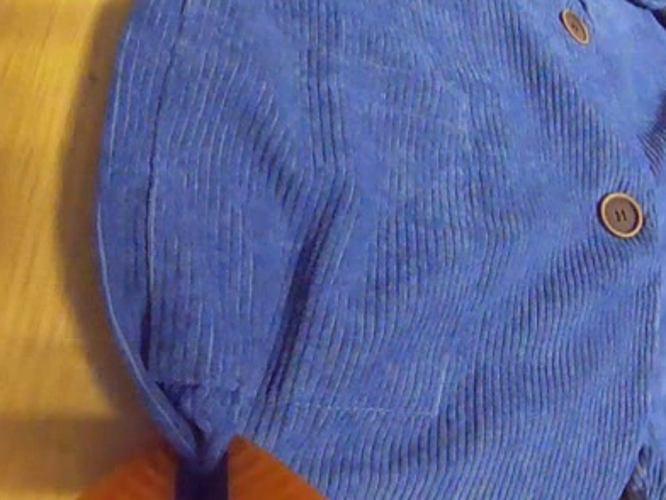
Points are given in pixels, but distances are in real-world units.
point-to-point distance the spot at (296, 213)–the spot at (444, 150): 5.9 cm.
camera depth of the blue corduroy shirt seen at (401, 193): 16.4 cm.
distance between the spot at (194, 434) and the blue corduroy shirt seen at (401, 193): 9.8 cm.
